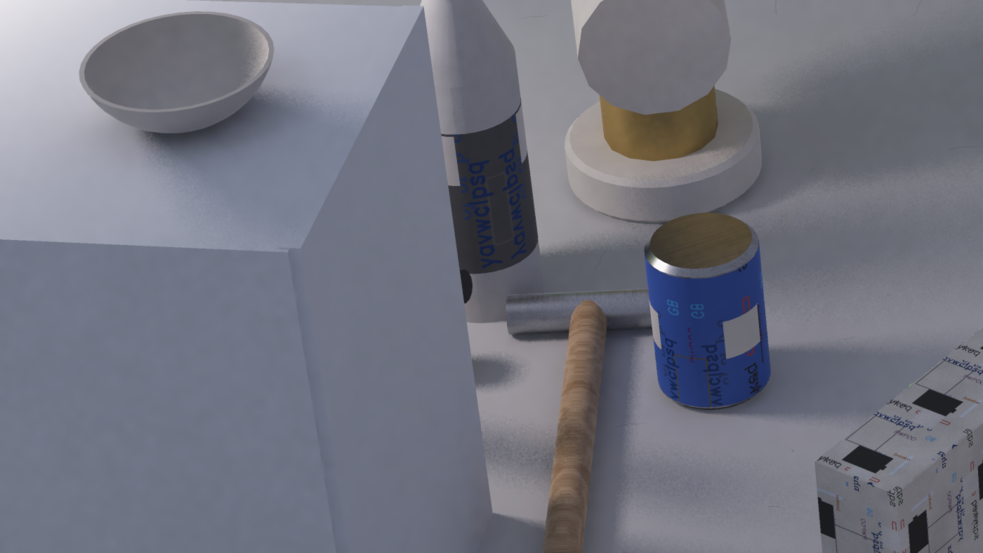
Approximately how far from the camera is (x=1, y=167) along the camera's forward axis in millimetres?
2468

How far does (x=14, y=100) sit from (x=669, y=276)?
47.7cm

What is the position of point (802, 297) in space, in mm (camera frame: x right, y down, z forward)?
(209, 14, 2936)

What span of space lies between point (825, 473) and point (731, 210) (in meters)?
0.75

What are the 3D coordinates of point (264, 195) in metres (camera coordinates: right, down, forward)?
(-0.125, -0.045, 2.411)

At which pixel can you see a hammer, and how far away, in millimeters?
(576, 391), 2828 millimeters

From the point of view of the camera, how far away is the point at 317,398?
2416 millimetres

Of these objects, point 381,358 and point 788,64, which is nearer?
point 381,358

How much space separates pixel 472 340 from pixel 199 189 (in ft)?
1.78

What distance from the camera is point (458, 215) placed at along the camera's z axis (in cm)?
290.8

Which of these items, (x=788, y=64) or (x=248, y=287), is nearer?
(x=248, y=287)

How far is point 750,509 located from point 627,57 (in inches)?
14.92

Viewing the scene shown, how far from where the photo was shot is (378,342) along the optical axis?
250.9 centimetres

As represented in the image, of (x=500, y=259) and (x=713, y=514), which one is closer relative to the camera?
(x=713, y=514)

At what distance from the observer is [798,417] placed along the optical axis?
2.82m

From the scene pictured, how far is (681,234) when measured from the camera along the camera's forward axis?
110.79 inches

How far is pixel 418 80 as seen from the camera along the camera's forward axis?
8.413 feet

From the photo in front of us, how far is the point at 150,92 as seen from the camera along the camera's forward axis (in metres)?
2.51

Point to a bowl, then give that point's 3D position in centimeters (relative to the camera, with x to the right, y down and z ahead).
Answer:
(177, 70), at (-18.1, -11.9, 252.4)
